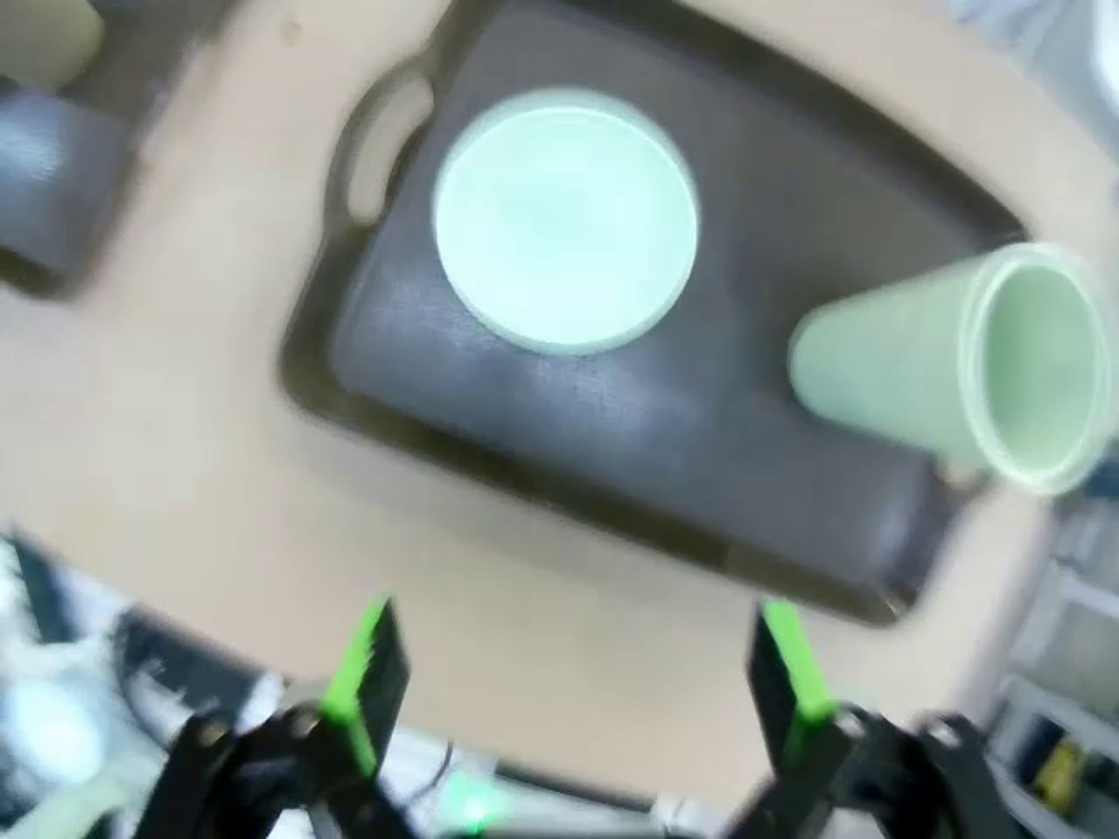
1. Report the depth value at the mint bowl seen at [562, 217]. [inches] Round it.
11 in
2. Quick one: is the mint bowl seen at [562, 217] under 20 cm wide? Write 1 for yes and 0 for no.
1
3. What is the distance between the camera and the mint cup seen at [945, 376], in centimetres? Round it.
19 cm
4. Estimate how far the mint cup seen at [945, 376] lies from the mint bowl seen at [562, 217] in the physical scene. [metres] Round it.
0.18 m
